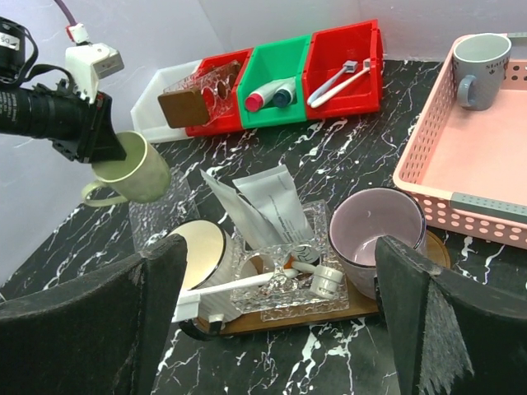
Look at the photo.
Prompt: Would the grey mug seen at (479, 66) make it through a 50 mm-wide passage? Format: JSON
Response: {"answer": false}

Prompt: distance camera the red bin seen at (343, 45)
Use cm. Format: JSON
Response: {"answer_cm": 65.7}

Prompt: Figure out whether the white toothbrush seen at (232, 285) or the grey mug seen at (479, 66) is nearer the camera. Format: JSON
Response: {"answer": "white toothbrush"}

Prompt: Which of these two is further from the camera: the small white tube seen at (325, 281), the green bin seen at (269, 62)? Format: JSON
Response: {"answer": "green bin"}

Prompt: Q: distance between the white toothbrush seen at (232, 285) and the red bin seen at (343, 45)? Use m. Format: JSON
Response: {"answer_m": 0.512}

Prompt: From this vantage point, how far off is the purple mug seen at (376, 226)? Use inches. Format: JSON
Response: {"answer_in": 15.2}

